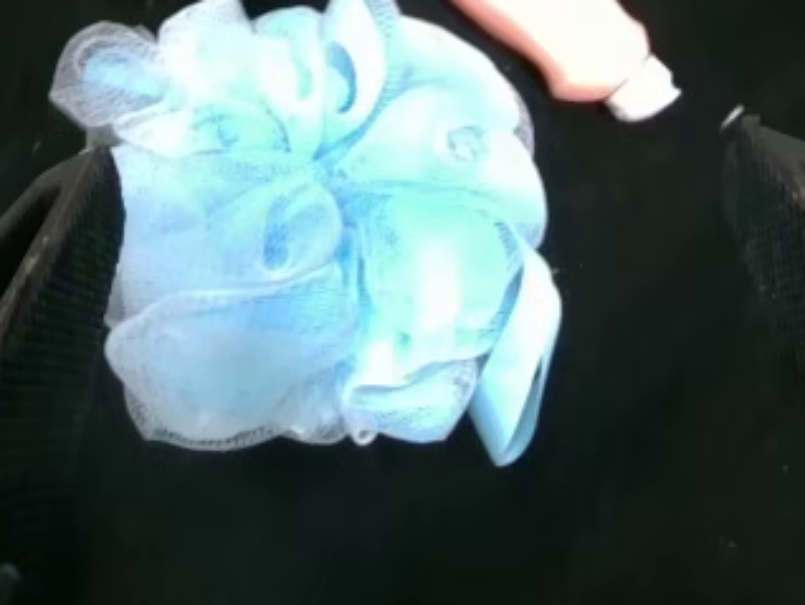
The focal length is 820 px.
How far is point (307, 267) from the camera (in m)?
0.194
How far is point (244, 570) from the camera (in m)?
0.250
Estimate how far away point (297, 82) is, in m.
0.202
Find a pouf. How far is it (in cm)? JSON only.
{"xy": [320, 244], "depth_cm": 19.6}
